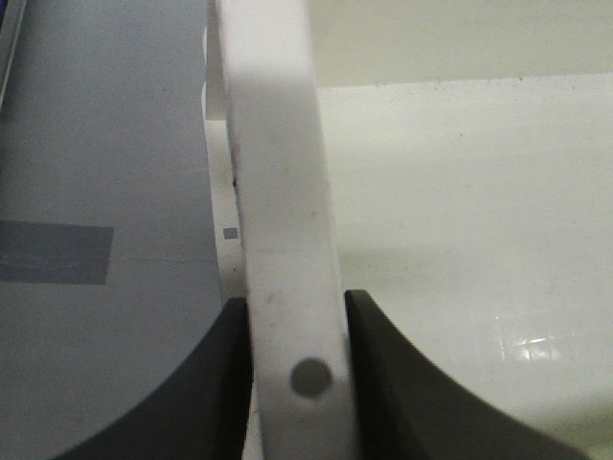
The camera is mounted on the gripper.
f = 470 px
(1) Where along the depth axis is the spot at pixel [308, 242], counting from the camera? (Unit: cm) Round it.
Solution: 9 centimeters.
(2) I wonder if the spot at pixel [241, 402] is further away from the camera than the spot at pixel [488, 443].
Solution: Yes.
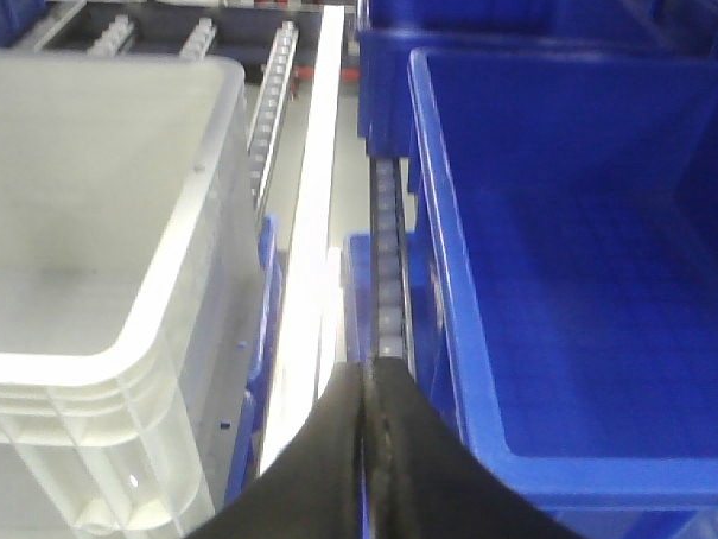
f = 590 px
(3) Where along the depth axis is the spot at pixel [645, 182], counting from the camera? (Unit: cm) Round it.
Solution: 72 centimeters.
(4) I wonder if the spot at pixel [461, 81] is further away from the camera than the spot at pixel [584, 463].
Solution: Yes.
